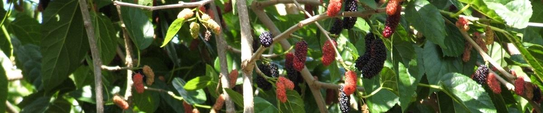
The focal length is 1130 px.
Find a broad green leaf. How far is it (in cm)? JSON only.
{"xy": [105, 37], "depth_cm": 116.6}
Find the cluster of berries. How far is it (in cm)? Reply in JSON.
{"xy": [372, 57], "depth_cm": 90.4}
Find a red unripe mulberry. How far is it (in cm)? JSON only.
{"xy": [391, 23], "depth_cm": 86.6}
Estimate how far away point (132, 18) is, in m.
1.099
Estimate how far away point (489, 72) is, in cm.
98.0
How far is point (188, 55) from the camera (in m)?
1.313
